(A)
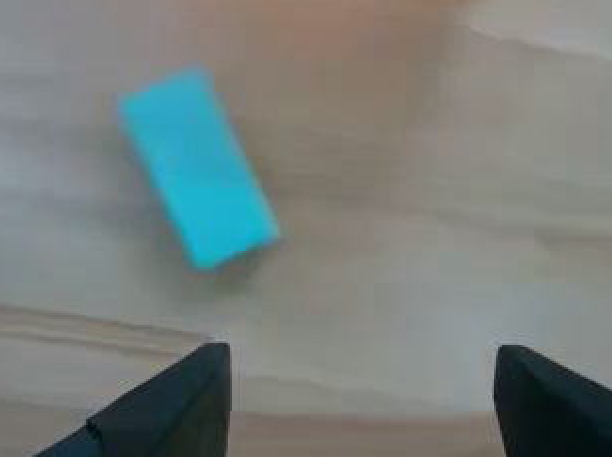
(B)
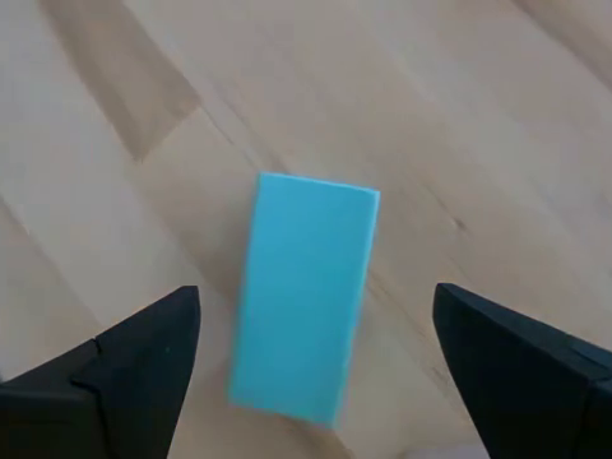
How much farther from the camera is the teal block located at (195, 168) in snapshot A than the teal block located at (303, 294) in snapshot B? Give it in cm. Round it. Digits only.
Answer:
10
